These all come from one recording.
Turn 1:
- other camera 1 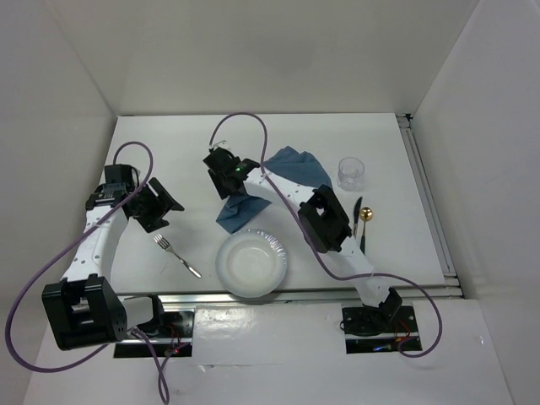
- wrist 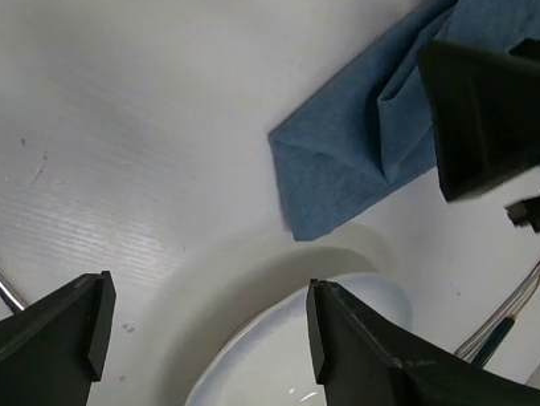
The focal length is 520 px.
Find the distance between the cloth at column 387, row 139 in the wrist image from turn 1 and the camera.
292 millimeters
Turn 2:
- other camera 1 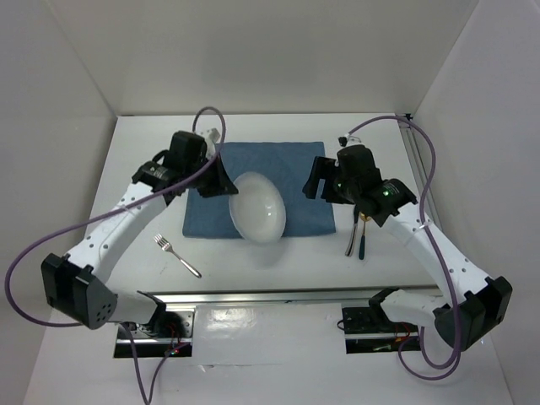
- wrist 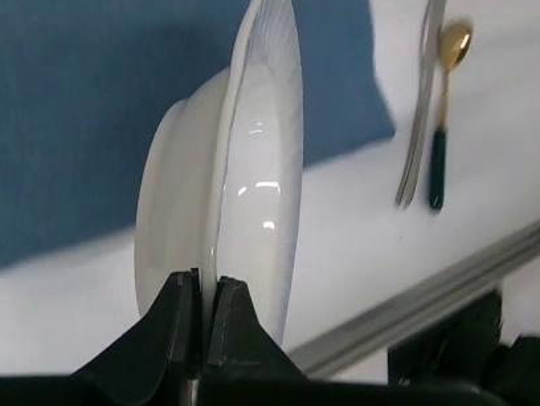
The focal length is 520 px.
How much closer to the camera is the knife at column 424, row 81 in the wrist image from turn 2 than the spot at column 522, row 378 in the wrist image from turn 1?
264 millimeters
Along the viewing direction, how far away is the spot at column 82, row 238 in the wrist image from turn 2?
330 millimeters
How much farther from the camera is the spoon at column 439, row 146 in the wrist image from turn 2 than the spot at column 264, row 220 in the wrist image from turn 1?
211 millimeters
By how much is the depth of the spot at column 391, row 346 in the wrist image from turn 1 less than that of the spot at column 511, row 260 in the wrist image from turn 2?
573 millimeters
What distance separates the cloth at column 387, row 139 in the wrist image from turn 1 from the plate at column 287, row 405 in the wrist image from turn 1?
254 millimeters
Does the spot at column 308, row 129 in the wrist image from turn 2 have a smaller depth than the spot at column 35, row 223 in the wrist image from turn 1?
no
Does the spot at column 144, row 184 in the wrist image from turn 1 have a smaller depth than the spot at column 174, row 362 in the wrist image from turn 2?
no
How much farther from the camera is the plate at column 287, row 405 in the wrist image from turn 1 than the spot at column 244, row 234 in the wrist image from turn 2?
186 millimeters
